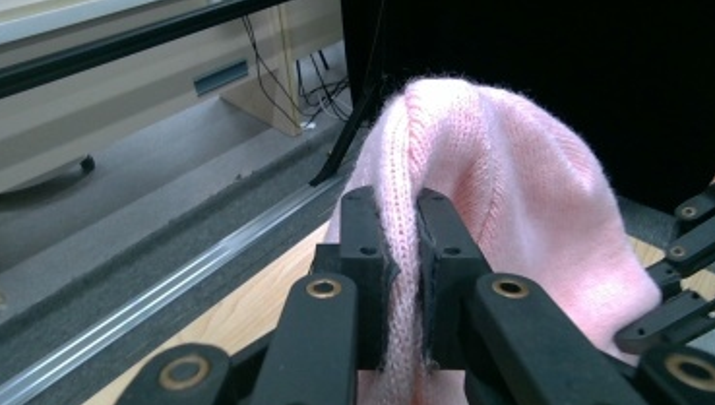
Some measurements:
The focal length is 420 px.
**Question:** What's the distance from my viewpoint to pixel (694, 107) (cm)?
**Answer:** Relative to the camera, pixel (694, 107) sits at a depth of 107.6 centimeters.

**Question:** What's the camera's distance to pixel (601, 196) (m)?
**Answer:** Pixel (601, 196) appears at a camera distance of 0.177 meters.

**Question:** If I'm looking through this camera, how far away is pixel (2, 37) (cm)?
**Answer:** From the lens, pixel (2, 37) is about 91.9 centimeters away.

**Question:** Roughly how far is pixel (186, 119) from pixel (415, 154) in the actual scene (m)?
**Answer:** The real-world distance between pixel (186, 119) and pixel (415, 154) is approximately 2.014 meters.

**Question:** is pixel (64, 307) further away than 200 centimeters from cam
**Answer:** No

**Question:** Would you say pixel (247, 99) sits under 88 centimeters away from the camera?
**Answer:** No

